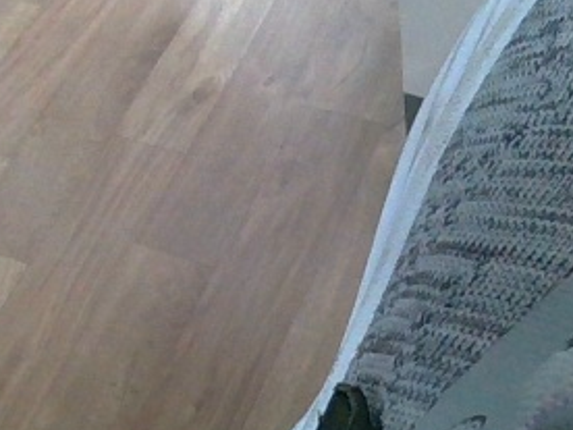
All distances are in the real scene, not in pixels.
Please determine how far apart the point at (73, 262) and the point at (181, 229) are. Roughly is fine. 5 inches
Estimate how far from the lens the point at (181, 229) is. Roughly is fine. 36 inches
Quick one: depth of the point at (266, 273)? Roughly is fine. 34 inches
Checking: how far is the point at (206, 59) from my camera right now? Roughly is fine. 42 inches
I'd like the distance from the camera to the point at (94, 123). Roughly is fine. 41 inches
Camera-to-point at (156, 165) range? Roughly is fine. 39 inches
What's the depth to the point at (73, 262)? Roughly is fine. 36 inches
